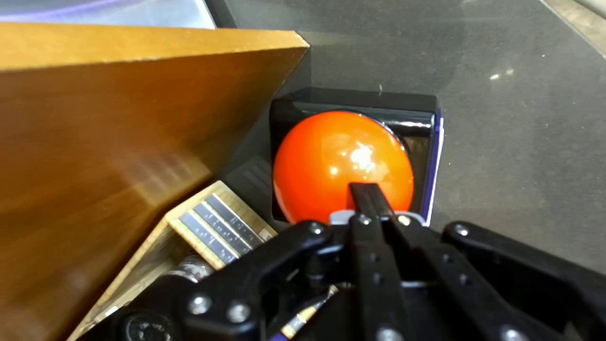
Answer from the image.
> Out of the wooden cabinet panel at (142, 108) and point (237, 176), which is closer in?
the wooden cabinet panel at (142, 108)
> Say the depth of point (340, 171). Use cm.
18 cm
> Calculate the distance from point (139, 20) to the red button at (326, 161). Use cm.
16 cm
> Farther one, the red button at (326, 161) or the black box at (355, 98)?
the black box
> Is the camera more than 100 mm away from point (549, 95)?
yes
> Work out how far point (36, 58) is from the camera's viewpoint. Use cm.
9 cm
